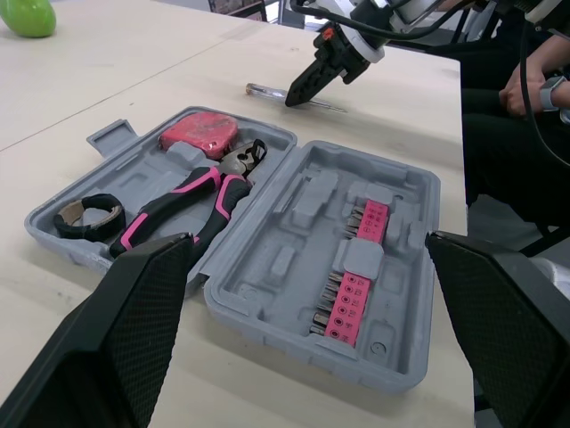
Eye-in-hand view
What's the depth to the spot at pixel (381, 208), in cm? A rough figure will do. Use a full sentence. Along the camera's viewing axis, the spot at pixel (381, 208) is 26 centimeters out.
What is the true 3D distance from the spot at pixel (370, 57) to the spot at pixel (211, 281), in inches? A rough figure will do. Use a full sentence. The vector from the spot at pixel (370, 57) to the spot at pixel (211, 281) has a length of 11 inches.
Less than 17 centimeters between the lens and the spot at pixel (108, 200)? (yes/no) No
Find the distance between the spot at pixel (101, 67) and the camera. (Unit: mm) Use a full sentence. The spot at pixel (101, 67) has a depth from the camera of 472 millimeters.
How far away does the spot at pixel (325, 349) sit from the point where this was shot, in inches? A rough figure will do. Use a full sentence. The depth of the spot at pixel (325, 349) is 7 inches.
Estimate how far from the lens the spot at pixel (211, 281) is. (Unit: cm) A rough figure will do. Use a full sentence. Seen from the camera, the spot at pixel (211, 281) lies at a depth of 19 centimeters.
